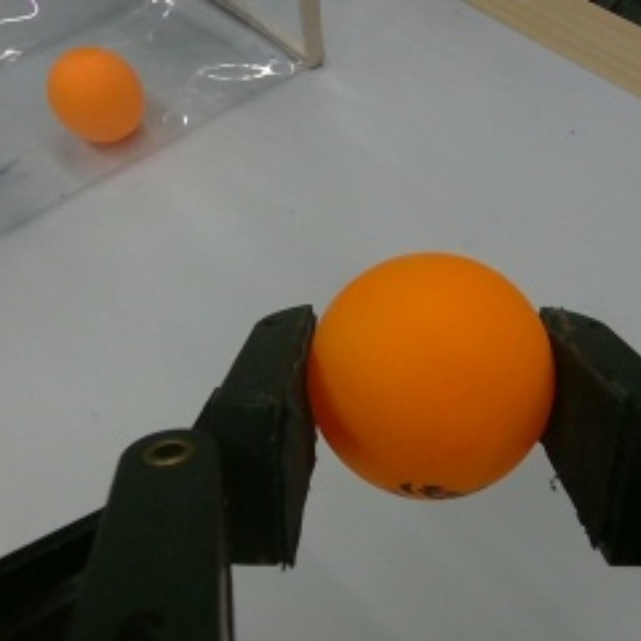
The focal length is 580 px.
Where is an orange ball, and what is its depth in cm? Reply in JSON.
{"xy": [94, 86], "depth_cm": 24.6}
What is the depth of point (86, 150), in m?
0.271
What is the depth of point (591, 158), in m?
0.281
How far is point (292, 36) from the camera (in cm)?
32.0
